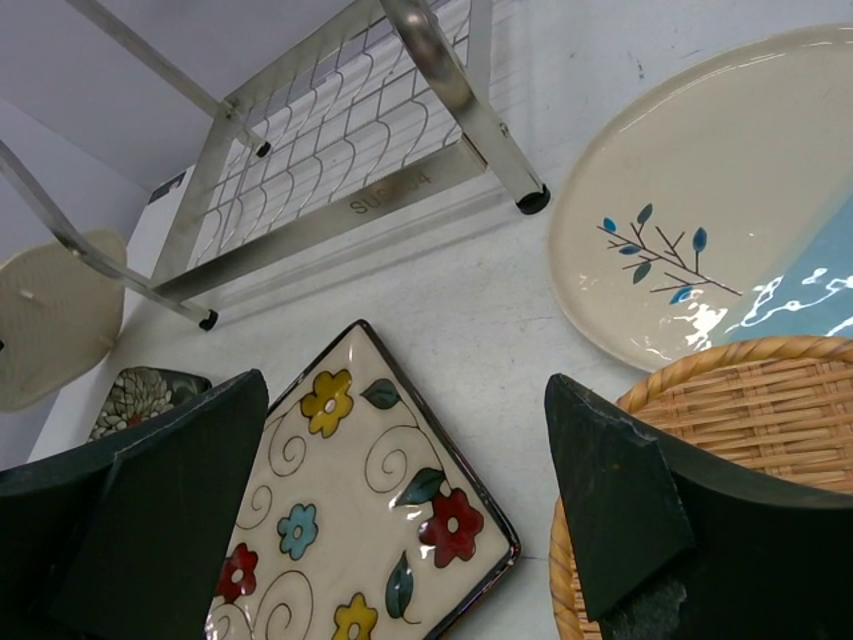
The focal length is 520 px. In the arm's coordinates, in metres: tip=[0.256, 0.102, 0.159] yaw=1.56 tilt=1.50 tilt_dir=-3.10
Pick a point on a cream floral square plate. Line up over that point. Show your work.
Cream floral square plate: at (361, 507)
Going straight down, the gripper lands at: (586, 498)
Error right in the image ≈ -0.139 m
Error up in the image ≈ 0.018 m
Image right, in the arm's axes = (cos(yaw), sin(yaw)) = (cos(1.56), sin(1.56)) = (0.011, 1.000)
Image up, in the arm's axes = (-sin(yaw), cos(yaw)) = (-1.000, 0.011)
Move = error right × image right + error up × image up = -0.139 × (0.011, 1.000) + 0.018 × (-1.000, 0.011) = (-0.020, -0.139) m
New position = tip + move = (0.256, 0.102) + (-0.020, -0.139) = (0.236, -0.037) m
Length of the move = √((-0.020)² + (-0.139)²) = 0.140 m
Lined up already (within 0.02 m)? 0.140 ≥ 0.02, so no
